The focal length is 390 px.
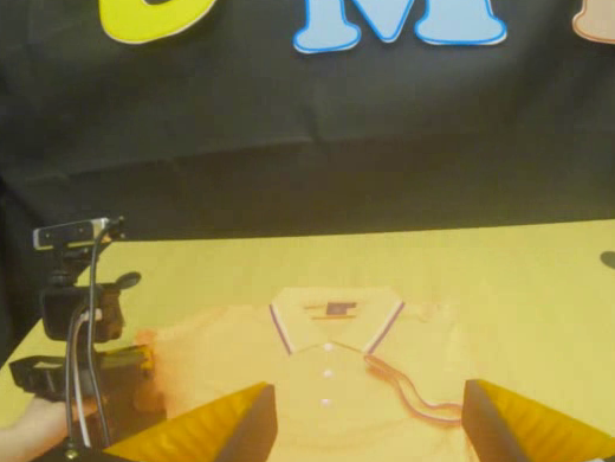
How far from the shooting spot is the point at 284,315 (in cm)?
49.4

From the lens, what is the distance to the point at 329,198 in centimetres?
68.3

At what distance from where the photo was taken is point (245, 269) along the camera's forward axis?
628 millimetres

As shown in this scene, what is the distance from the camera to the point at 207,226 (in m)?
0.757

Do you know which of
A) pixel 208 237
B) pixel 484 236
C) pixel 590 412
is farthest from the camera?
pixel 208 237

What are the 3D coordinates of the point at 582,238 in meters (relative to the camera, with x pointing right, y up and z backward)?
(0.495, -0.017, -0.553)

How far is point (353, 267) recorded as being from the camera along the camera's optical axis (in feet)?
1.961

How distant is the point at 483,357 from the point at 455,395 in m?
0.080

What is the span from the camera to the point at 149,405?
1.237ft

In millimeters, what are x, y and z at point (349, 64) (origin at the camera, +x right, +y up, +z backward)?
(60, 307, -558)

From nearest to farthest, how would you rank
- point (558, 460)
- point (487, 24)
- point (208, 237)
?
point (558, 460), point (487, 24), point (208, 237)

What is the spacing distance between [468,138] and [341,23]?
30.9 cm

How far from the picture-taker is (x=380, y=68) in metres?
0.552

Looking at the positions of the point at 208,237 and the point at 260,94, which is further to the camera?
the point at 208,237

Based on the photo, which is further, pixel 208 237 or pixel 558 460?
pixel 208 237

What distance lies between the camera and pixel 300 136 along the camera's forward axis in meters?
0.635

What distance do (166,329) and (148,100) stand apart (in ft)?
1.543

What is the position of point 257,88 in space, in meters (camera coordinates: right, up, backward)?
(-0.093, 0.275, -0.603)

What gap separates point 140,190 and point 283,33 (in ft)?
1.479

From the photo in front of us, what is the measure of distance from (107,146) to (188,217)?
0.253 meters

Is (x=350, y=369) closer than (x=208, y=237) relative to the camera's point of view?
Yes

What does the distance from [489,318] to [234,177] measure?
0.511m

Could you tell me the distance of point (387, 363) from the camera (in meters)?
0.389
